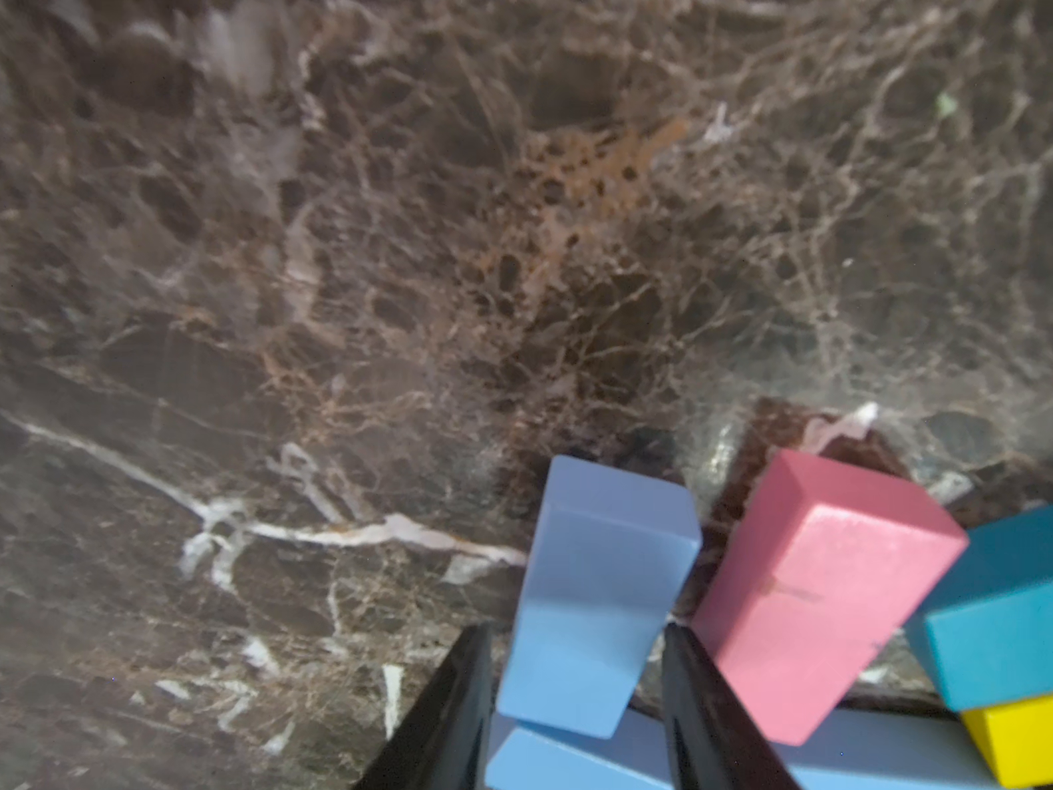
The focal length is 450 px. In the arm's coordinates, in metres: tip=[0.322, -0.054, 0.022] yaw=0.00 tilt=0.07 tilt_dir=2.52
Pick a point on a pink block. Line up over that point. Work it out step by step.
Pink block: pixel (845, 544)
Going straight down, the gripper lands at: (577, 650)
Gap right in the image ~ 0.046 m
Gap up in the image ~ 0.032 m
Image right, in the arm's axes = (cos(yaw), sin(yaw)) = (cos(0.00), sin(0.00)) = (1.000, 0.000)
Image up, in the arm's axes = (-sin(yaw), cos(yaw)) = (0.000, 1.000)
Move = gap right * image right + gap up * image up = 0.046 * (1.000, 0.000) + 0.032 * (0.000, 1.000) = (0.046, 0.032) m
New position = tip + move = (0.322, -0.054) + (0.046, 0.032) = (0.368, -0.022) m
Length of the move = sqrt(0.046**2 + 0.032**2) = 0.056 m
Lined up before moving (within 0.02 m)? 0.056 >= 0.02, so no
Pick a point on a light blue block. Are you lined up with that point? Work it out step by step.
Light blue block: pixel (872, 755)
Going straight down, the gripper lands at: (577, 650)
Gap right in the image ~ 0.071 m
Gap up in the image ~ -0.033 m
Image right, in the arm's axes = (cos(yaw), sin(yaw)) = (cos(0.00), sin(0.00)) = (1.000, 0.000)
Image up, in the arm's axes = (-sin(yaw), cos(yaw)) = (0.000, 1.000)
Move = gap right * image right + gap up * image up = 0.071 * (1.000, 0.000) + (-0.033) * (0.000, 1.000) = (0.071, -0.033) m
New position = tip + move = (0.322, -0.054) + (0.071, -0.033) = (0.393, -0.087) m
Length of the move = sqrt(0.071**2 + (-0.033)**2) = 0.078 m
Lined up (within 0.02 m)? 0.078 >= 0.02, so no
